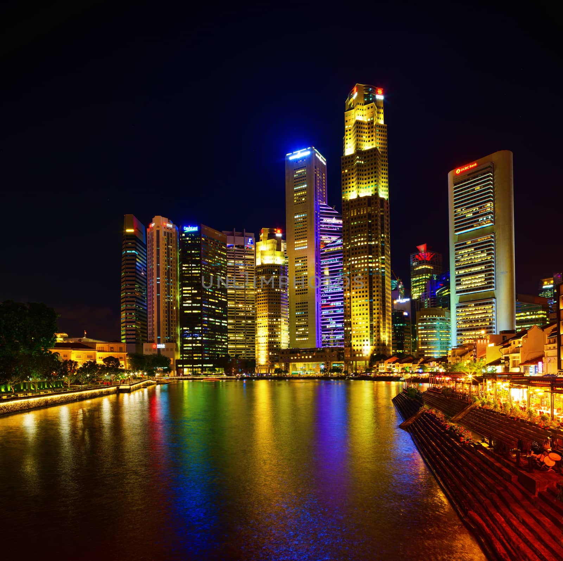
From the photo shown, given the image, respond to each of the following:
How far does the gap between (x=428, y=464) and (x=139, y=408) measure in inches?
1902

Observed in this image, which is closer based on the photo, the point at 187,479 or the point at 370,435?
the point at 187,479

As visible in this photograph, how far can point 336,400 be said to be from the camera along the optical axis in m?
77.2

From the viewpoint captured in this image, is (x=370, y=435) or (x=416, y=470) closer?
(x=416, y=470)

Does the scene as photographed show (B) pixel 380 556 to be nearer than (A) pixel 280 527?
Yes

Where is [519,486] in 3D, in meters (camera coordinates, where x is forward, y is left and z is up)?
(16.36, -8.32, -7.20)

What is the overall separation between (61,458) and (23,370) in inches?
1679

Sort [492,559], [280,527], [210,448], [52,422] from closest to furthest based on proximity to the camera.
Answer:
1. [492,559]
2. [280,527]
3. [210,448]
4. [52,422]

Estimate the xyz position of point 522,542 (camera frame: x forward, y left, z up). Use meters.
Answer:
(13.29, -6.83, -7.43)

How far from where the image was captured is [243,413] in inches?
2311

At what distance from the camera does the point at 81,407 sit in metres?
67.6

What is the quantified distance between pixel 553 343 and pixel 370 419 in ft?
77.3

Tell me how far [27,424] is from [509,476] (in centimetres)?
4727

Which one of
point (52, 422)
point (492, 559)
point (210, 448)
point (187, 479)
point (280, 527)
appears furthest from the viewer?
point (52, 422)

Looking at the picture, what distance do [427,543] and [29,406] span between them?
61423 millimetres

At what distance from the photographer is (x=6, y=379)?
6384cm

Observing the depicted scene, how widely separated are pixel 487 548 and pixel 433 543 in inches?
74.9

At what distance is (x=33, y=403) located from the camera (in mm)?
64625

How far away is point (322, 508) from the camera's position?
2083 cm

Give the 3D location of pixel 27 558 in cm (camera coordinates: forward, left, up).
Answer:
(1602, 866, -950)

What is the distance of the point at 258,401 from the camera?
77.5 m

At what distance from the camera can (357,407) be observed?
6419 cm

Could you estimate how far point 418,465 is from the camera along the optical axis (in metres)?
28.6
